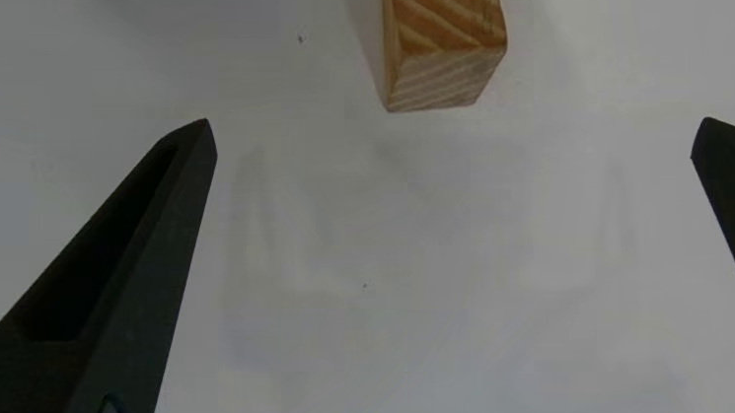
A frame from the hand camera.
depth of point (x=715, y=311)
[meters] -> 0.238 m
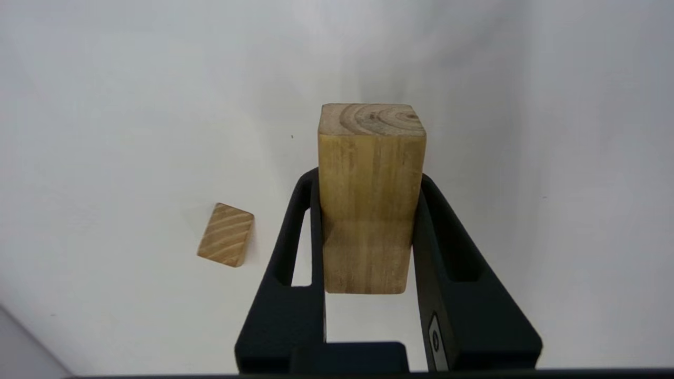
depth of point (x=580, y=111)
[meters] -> 0.162 m
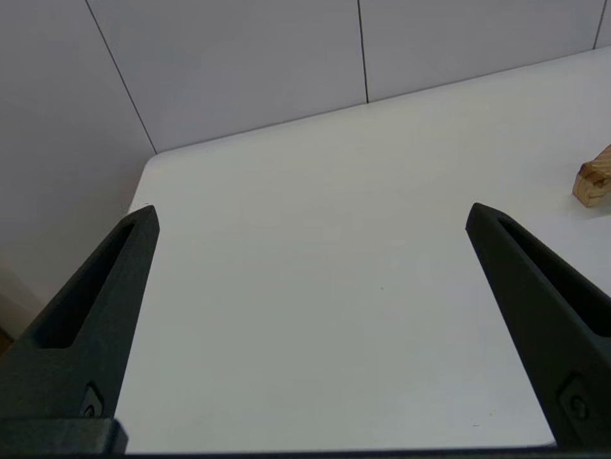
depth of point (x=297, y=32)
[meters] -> 0.667 m
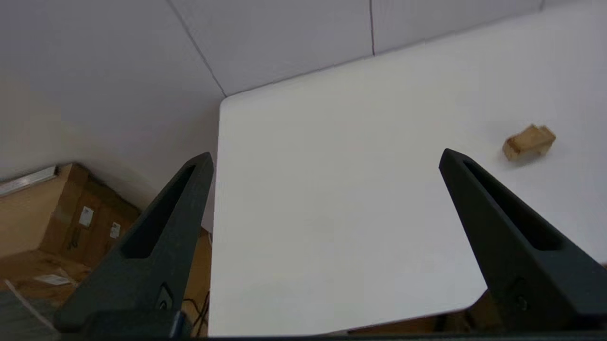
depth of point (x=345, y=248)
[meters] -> 0.516 m
